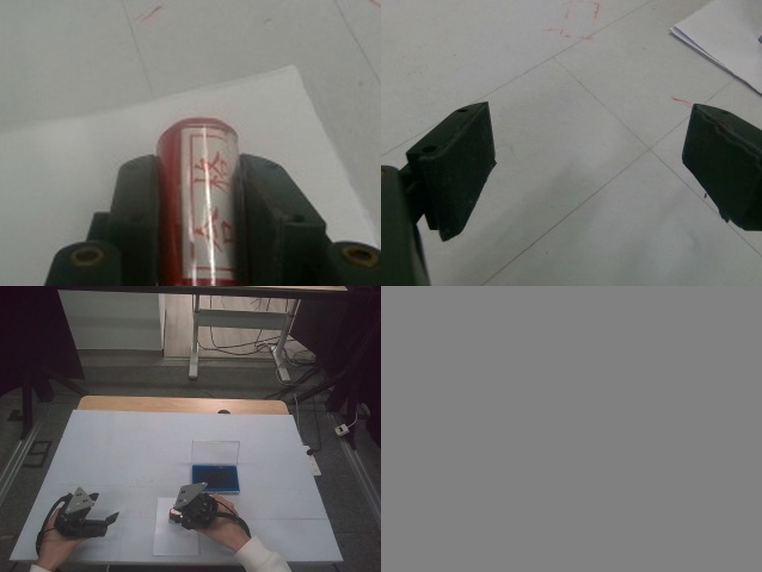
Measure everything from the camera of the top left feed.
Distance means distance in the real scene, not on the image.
point-to-point distance the point at x=184, y=67–the point at x=330, y=180 - 7.0cm
line length the point at x=282, y=182 to the point at x=138, y=242 - 3.4cm
the point at x=184, y=67 z distance from camera - 16.7cm
distance camera to the point at x=299, y=225 - 7.3cm
the point at x=282, y=182 depth from viewpoint - 8.9cm
